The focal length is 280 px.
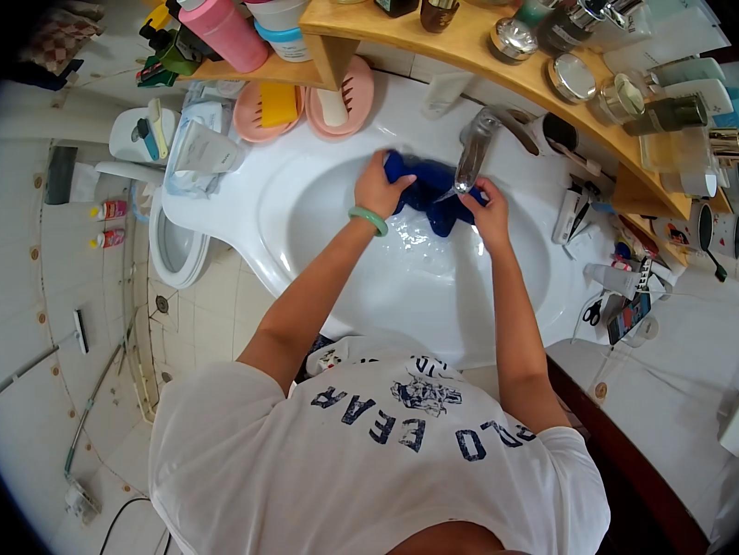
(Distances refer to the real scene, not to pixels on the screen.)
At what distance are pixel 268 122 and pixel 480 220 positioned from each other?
39.9cm

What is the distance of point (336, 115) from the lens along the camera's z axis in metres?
0.423

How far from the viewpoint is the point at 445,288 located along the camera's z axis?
0.645 meters

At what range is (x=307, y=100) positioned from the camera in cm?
41.5

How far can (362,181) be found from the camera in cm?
42.7

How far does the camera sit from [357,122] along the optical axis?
1.384ft

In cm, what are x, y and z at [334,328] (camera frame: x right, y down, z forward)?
(-7.1, 10.2, 56.6)

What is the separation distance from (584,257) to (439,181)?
1.211 feet

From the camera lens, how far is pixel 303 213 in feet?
1.693

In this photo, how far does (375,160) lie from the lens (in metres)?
0.425

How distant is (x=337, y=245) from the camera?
386 millimetres

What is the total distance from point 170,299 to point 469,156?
73.93 inches

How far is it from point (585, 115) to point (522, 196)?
1.169 feet

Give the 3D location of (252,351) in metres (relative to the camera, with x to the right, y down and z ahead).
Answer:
(-0.142, 0.088, 0.312)

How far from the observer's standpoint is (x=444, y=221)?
617 millimetres

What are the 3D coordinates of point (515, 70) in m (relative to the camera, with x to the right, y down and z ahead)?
(0.107, -0.157, 0.150)

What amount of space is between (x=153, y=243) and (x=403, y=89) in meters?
1.168
